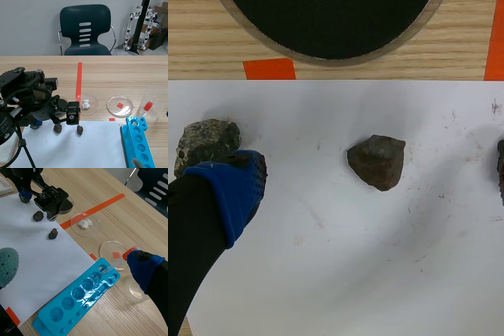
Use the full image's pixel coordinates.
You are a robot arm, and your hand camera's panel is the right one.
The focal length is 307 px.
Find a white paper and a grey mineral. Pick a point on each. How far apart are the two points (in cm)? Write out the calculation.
White paper: pixel (362, 275), depth: about 17.4 cm
Grey mineral: pixel (207, 138), depth: about 11.8 cm
Gap in the image plane: about 9.6 cm
Depth gap = 17.4 - 11.8 = 5.6 cm
Total distance = sqrt(gap in the image plane^2 + depth gap^2) = sqrt(9.6^2 + 5.6^2) = 11.1 cm
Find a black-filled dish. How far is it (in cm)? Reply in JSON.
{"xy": [331, 11], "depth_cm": 11.4}
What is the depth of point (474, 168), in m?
0.151
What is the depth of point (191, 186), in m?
0.079
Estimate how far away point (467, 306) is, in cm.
19.1
